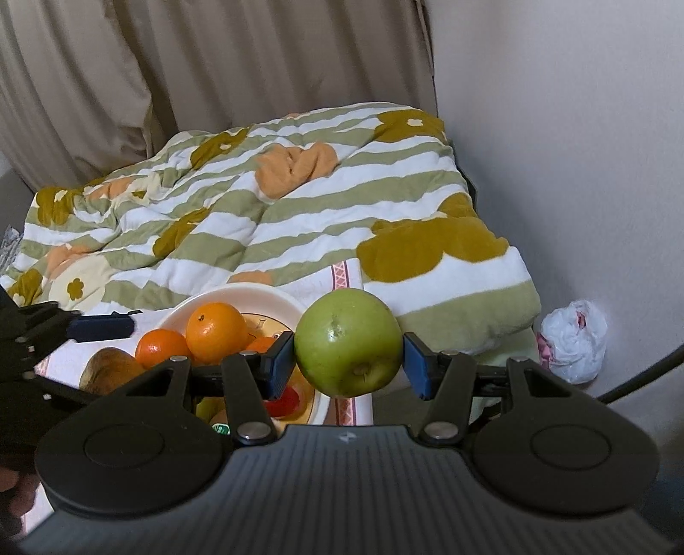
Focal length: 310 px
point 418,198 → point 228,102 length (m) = 0.99
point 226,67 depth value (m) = 1.05
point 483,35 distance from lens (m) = 0.59
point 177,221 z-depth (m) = 0.78
